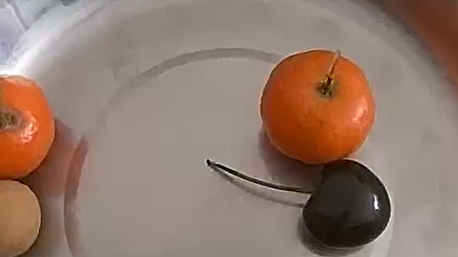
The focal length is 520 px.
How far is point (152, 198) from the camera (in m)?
0.176
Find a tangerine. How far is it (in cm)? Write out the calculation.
Position in the image: (315, 107)
Opposite edges: (262, 120), (372, 93)
Apparent size = √((372 − 262)² + (120 − 93)²) = 113 px
True size ≈ 3.5 cm
Depth = focal length × true size / apparent size = 520 × 3.5 / 113 = 16.1 cm
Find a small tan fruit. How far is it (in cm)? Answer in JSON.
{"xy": [2, 217], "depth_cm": 15.3}
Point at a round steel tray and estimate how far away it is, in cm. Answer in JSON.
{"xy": [152, 19], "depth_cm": 19.6}
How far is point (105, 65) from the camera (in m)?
0.191
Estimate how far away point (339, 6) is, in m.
0.192
